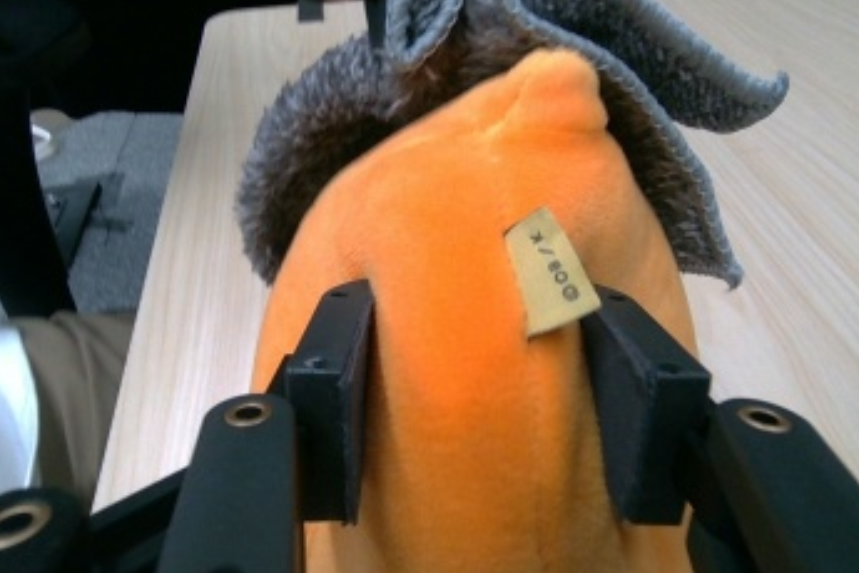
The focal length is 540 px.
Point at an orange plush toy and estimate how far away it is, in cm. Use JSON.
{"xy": [451, 235], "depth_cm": 8.9}
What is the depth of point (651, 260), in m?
0.112
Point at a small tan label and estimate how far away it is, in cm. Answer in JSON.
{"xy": [551, 275], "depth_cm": 8.5}
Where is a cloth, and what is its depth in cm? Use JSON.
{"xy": [638, 61], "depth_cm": 13.3}
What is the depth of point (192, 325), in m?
0.233
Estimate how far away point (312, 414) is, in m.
0.071
